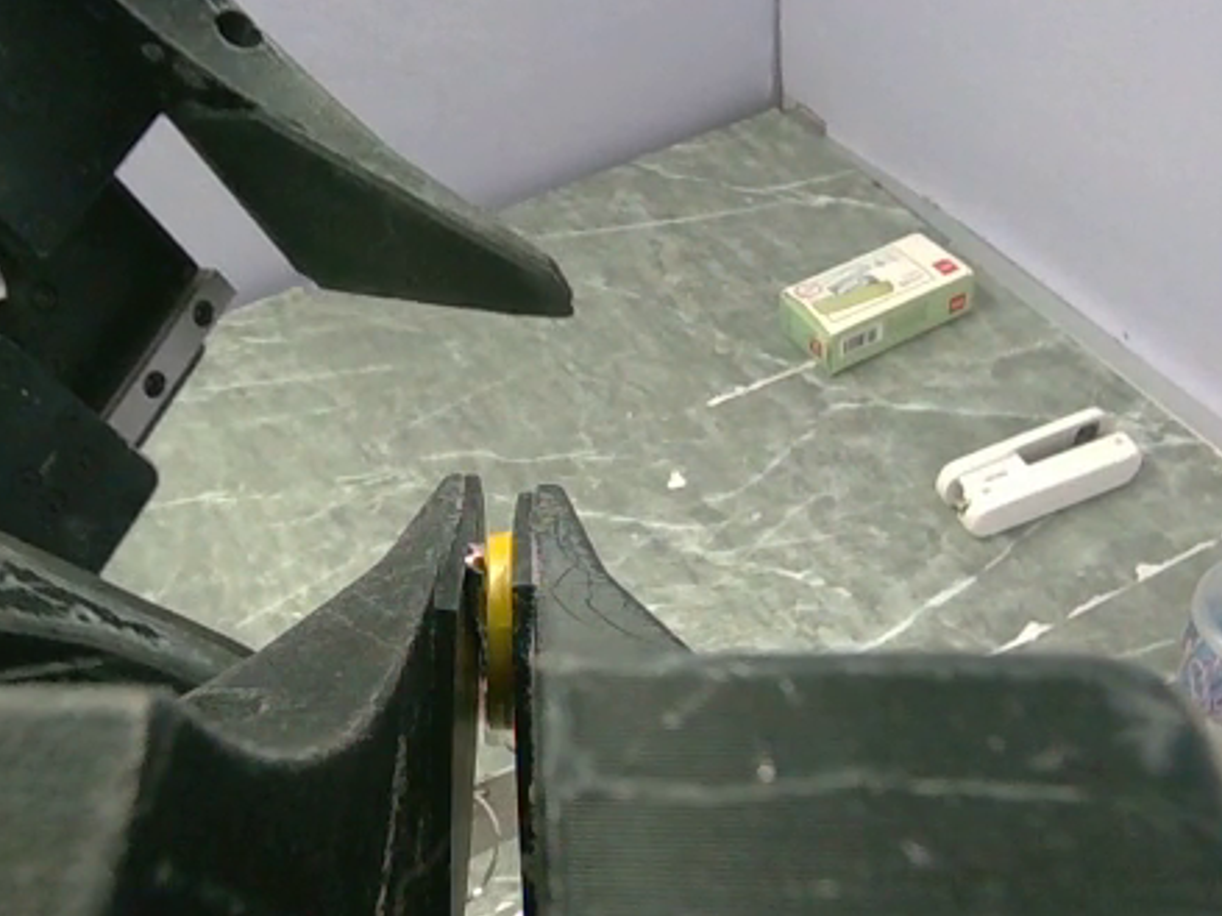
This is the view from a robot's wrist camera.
Q1. With x increasing rightward, is the step dx from the small box at (872,304) to the image centre positive?
A1. No.

Q2. If the image were mistakenly rotated 180 degrees, which side of centre would the white clip land on, right or left?
A2. Left.

